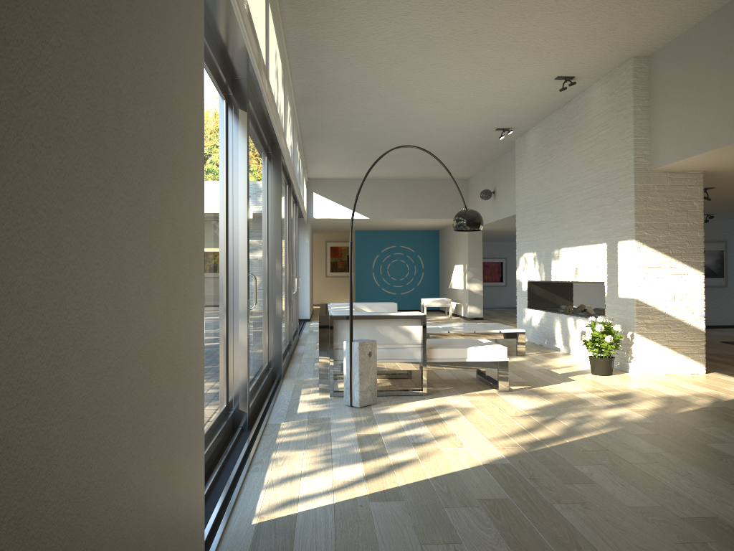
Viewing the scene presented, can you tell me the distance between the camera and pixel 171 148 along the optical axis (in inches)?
64.5

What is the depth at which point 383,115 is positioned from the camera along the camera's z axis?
27.2ft

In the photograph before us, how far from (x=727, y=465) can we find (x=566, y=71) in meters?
4.52

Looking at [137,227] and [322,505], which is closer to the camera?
[137,227]

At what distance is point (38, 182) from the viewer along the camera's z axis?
2.86 feet

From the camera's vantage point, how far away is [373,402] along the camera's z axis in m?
4.70

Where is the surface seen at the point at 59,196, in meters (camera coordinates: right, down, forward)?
(-0.46, -0.10, 0.94)

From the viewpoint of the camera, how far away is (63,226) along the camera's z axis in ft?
3.13

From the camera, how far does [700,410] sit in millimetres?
4453

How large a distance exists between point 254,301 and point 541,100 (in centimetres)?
507

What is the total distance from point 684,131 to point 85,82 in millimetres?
5569

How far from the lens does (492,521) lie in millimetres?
2462

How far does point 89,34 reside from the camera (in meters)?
1.07

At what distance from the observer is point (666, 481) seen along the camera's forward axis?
115 inches

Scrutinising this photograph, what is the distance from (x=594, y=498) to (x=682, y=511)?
336mm

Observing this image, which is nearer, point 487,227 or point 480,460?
point 480,460

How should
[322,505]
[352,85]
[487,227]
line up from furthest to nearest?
[487,227] → [352,85] → [322,505]

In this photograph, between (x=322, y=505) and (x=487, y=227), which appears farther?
(x=487, y=227)

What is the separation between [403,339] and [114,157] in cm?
410

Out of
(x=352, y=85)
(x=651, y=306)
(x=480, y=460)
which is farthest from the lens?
(x=352, y=85)

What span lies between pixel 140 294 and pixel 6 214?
58cm

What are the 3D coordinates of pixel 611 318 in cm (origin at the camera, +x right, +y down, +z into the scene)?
(232, 49, 603)

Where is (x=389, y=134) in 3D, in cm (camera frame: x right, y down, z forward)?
(33, -196, 941)
